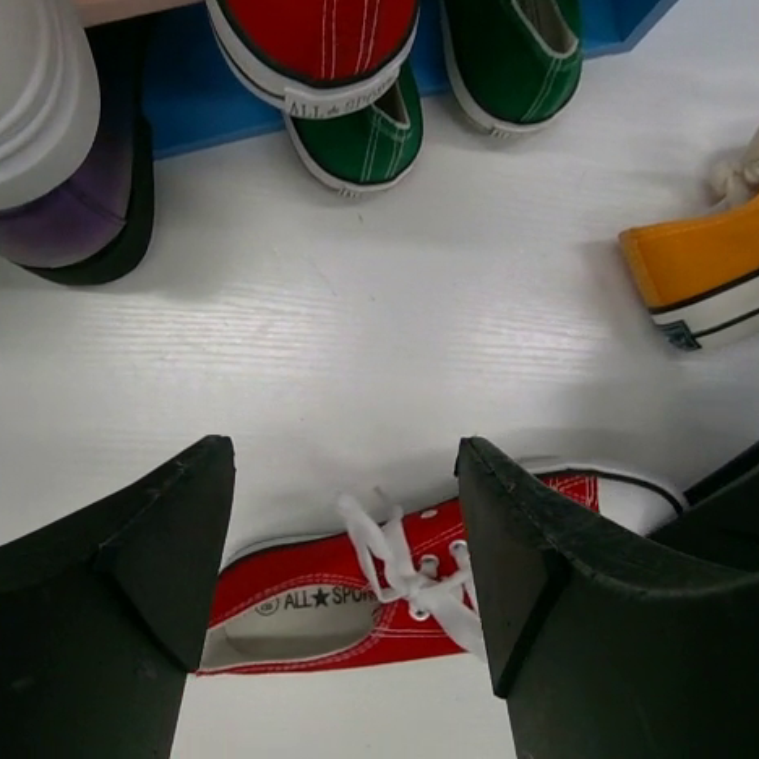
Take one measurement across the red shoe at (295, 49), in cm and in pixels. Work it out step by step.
Real span: about 5.7 cm
Opposite edges: (221, 49), (409, 49)
Span in pixels = 409 - 221 = 188 px
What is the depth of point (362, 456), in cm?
35.1
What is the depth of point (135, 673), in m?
0.087
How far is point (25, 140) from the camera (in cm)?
17.3
